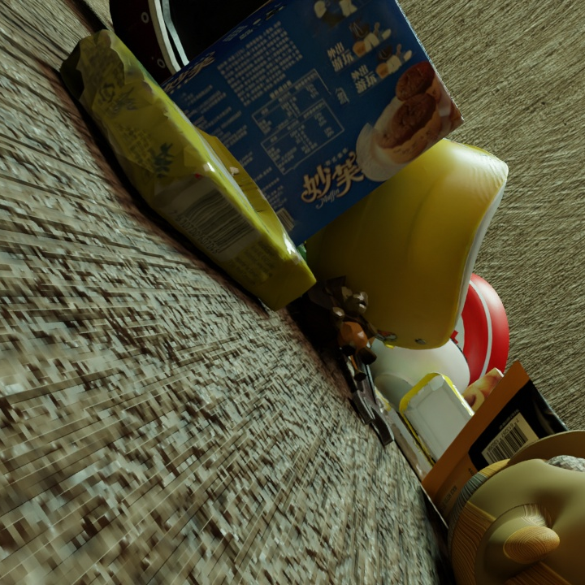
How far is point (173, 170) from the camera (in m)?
0.43
